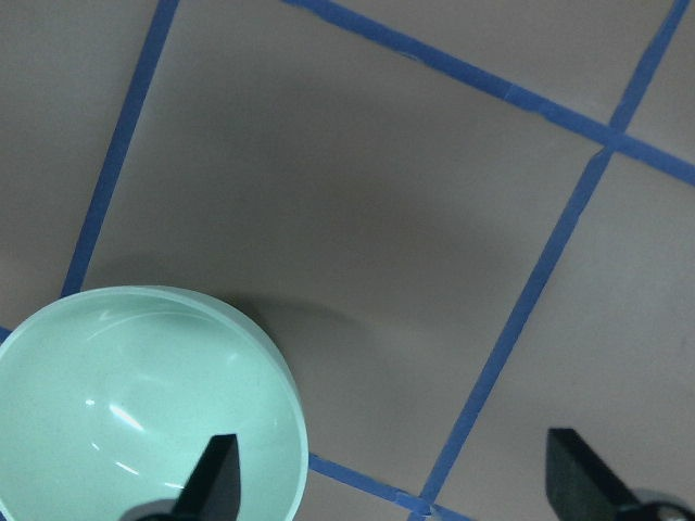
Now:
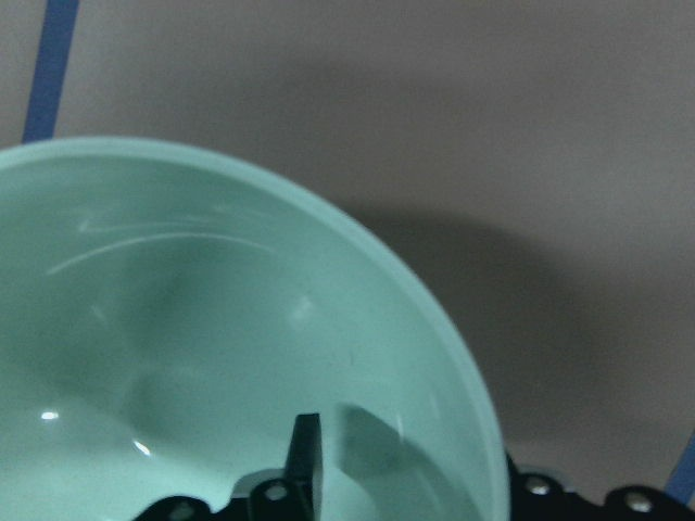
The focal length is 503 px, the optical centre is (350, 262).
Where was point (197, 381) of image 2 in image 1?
[165, 389]
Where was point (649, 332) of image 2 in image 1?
[425, 379]
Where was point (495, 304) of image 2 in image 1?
[341, 357]
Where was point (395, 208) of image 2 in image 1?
[288, 299]
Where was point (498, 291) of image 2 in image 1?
[343, 350]
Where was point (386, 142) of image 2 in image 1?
[284, 263]
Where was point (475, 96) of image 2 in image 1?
[334, 244]
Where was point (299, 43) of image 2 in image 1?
[240, 206]
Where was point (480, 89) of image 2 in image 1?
[337, 241]
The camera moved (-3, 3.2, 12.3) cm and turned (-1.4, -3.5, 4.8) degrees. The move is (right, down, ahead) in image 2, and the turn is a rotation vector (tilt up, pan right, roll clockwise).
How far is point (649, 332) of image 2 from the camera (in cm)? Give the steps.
In image 1: (425, 379)
Lens distortion: small
Corrected for the turn = (425, 379) rotated by (1.4, 3.5, -4.8) degrees = (465, 359)
Shift in x = 465 − 649 = -184 px
Pixels from centre = 465 − 350 = 115 px
Depth = (focal length × move right − pixels from centre × move ahead) ÷ shift = (503 × (-3) − 115 × 12.3) ÷ (-184) = (-1509 − 1414.5) ÷ (-184) = -2923.5 ÷ (-184) = 15.9 cm
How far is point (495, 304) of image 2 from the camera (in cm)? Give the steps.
In image 1: (341, 357)
Lens distortion: small
Corrected for the turn = (341, 357) rotated by (1.4, 3.5, -4.8) degrees = (379, 344)
Shift in x = 379 − 495 = -116 px
Pixels from centre = 379 − 350 = 29 px
Depth = (focal length × move right − pixels from centre × move ahead) ÷ shift = (503 × (-3) − 29 × 12.3) ÷ (-116) = (-1509 − 356.7) ÷ (-116) = -1865.7 ÷ (-116) = 16.1 cm
